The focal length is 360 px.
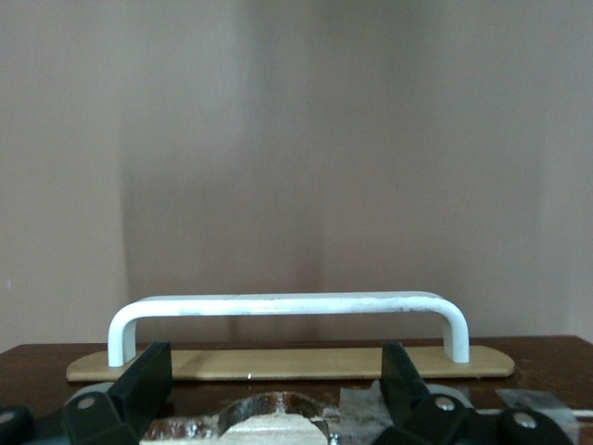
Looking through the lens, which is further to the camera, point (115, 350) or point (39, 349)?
point (39, 349)

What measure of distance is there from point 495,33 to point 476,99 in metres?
0.051

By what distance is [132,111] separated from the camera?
0.295 meters

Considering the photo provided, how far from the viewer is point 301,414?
5.27 inches

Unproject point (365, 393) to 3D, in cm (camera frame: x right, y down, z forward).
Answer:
(2.6, 6.7, 14.3)

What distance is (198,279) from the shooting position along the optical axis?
0.311 meters

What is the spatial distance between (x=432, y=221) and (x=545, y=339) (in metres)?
0.125

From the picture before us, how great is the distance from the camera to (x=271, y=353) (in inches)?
6.77

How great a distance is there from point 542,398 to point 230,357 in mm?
134

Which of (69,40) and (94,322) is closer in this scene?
(69,40)

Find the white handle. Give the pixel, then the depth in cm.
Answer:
(288,304), 16.8 cm

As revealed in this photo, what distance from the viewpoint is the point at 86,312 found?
31.8 centimetres

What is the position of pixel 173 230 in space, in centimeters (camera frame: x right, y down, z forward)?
(-10.7, 0.3, 30.6)

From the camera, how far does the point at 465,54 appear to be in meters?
0.282

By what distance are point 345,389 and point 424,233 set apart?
18.7 centimetres

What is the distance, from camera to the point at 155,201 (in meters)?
0.304

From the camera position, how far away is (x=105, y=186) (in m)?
0.303

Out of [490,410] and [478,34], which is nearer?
[490,410]
